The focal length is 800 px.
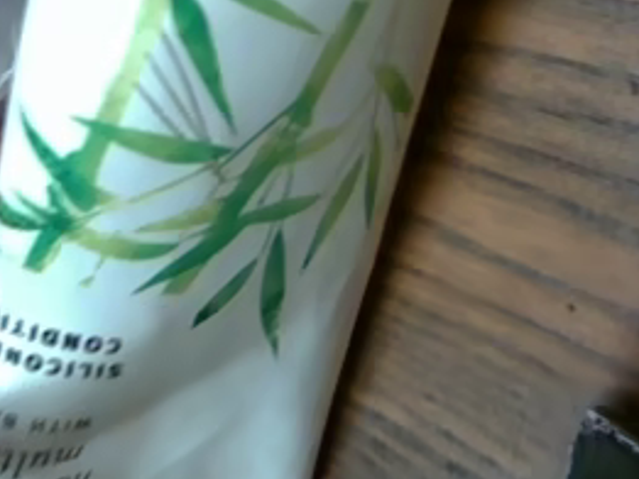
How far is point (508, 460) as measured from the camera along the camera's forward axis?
0.122 metres

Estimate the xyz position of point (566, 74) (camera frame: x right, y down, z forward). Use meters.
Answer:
(0.032, -0.022, 0.107)

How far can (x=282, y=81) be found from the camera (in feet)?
0.279

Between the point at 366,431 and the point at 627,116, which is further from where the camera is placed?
the point at 366,431

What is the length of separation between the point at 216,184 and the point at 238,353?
0.091ft

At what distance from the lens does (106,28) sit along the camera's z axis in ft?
0.257

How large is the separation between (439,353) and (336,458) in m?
0.029

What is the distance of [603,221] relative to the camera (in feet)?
0.355

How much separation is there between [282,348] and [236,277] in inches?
0.69

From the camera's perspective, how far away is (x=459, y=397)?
12.5 centimetres

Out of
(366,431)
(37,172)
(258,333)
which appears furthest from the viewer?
(366,431)

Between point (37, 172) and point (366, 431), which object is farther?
point (366, 431)

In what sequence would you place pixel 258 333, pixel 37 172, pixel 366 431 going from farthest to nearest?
1. pixel 366 431
2. pixel 258 333
3. pixel 37 172

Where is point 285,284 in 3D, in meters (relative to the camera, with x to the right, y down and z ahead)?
(-0.005, 0.006, 0.104)

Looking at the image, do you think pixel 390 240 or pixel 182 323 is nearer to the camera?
pixel 182 323

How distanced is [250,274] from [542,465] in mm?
52

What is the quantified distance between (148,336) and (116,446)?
0.019 m

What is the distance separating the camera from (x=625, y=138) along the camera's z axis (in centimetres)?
10.5

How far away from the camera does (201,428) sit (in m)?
0.112

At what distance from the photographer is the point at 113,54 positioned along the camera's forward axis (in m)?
0.079

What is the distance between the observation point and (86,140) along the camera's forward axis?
0.082m

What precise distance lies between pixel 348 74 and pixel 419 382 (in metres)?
0.057

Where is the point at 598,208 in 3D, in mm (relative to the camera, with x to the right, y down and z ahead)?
(35, -4, 108)
